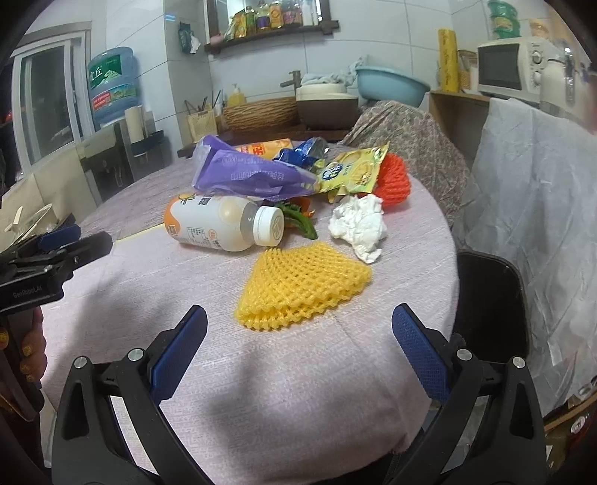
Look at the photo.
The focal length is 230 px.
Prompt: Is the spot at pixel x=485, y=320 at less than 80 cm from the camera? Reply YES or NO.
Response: YES

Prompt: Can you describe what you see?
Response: A round table with a pale cloth holds a plastic bottle, snack wrappers, foam netting and a crumpled white tissue, with a black bin beside it and a kitchen-like area behind.

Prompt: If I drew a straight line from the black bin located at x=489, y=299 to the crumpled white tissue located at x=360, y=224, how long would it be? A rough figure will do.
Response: Roughly 51 cm

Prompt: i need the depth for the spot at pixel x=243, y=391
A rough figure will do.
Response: Roughly 13 cm

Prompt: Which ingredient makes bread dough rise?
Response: Yeast

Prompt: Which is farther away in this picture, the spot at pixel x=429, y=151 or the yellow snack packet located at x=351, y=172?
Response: The spot at pixel x=429, y=151

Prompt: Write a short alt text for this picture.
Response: Robot gripper jaws reaching toward a pile of wrappers and other litter on a cloth-covered table.

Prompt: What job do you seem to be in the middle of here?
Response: I seem to be clearing rubbish off a table, probably into a bin beside it.

